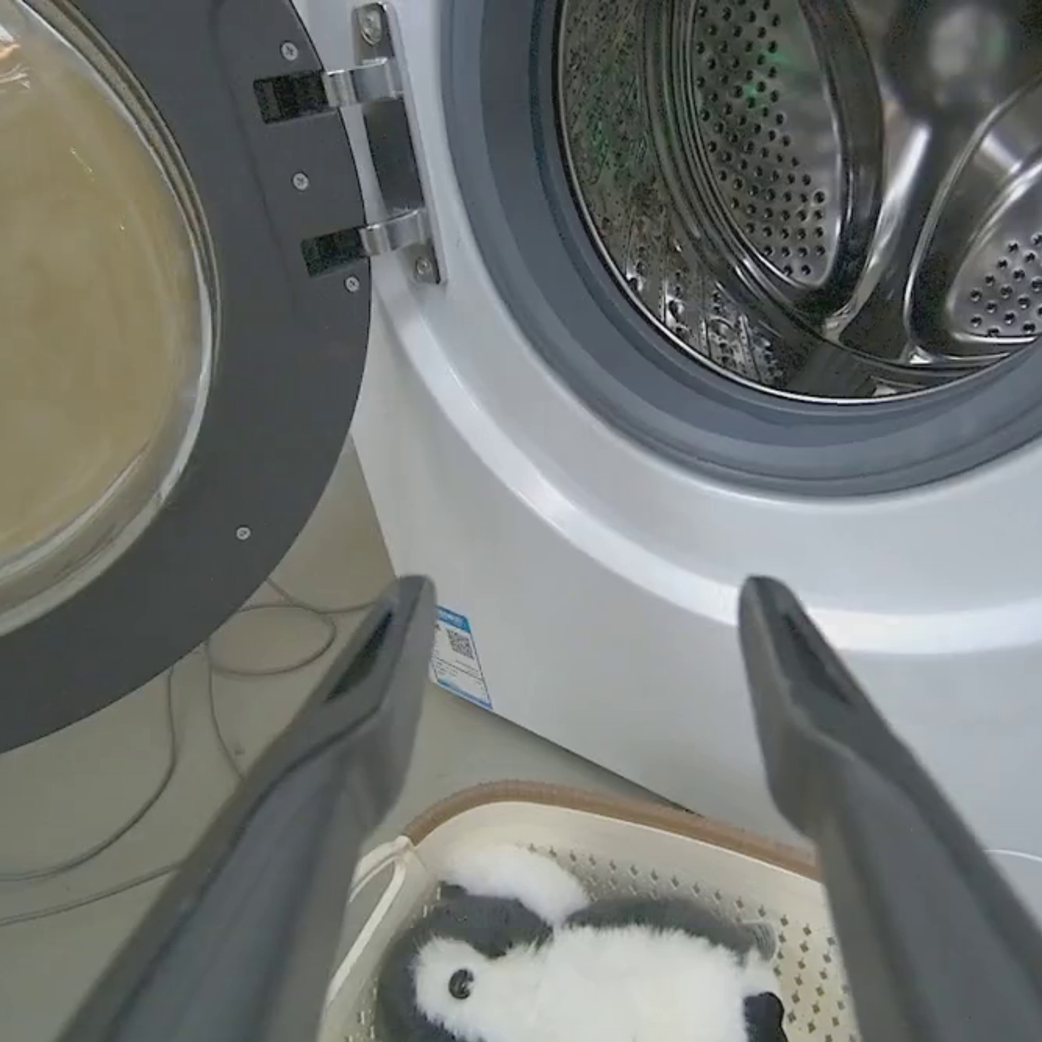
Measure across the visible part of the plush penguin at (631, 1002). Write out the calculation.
Real span ≈ 20.9 cm
Edges: (377, 1002), (781, 1002)
Span in the image = 781 - 377 = 404 px
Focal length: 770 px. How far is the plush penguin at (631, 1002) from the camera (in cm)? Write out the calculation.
Depth = focal length × real span / span in the image = 770 × 20.9 / 404 = 39.8 cm
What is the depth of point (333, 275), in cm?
41.5
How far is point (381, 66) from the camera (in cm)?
38.4
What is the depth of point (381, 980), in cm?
41.3
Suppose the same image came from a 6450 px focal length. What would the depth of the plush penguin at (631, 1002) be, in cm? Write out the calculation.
Depth = focal length × real span / span in the image = 6450 × 20.9 / 404 = 333.7 cm
